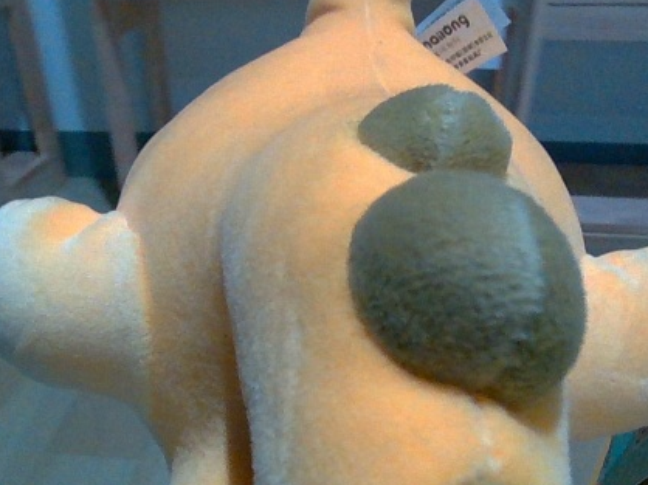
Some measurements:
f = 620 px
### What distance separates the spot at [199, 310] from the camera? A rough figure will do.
Roughly 11 centimetres.

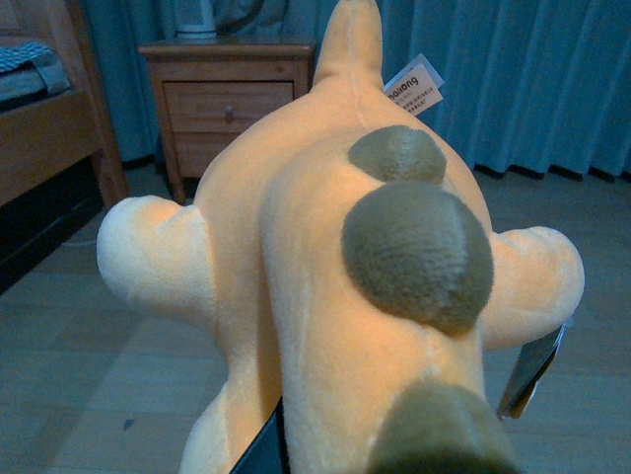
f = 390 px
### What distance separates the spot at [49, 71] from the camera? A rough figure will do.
Roughly 93 centimetres.

